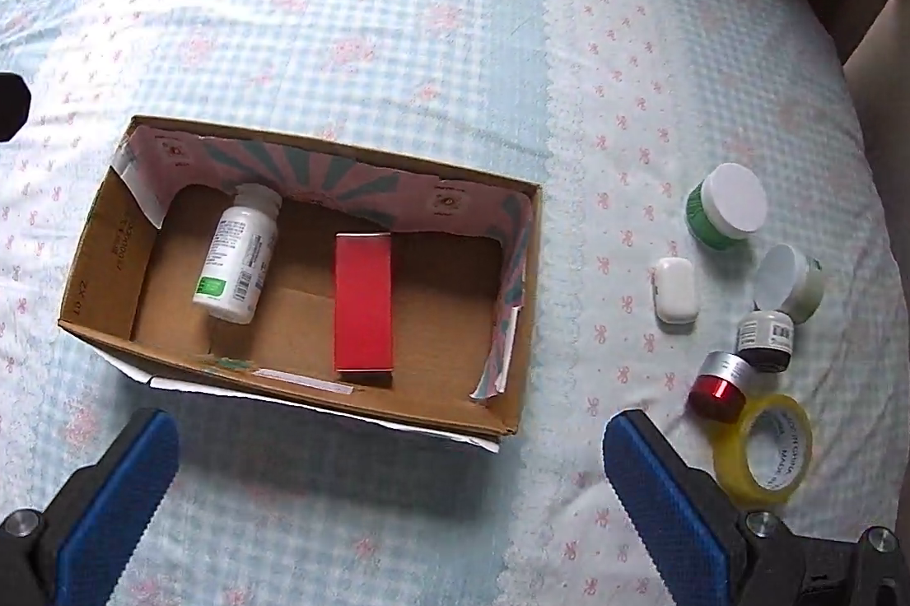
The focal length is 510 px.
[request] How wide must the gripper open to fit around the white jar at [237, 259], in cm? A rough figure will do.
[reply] Maybe 5cm.
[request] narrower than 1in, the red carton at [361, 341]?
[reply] no
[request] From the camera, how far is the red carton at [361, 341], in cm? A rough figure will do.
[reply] The camera is 35cm from the red carton at [361, 341].
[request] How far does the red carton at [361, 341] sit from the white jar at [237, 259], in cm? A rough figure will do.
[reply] It comes to 11cm.
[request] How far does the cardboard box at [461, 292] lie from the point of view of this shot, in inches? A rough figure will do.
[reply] Around 16in.
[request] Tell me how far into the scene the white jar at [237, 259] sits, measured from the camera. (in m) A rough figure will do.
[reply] 0.37m.
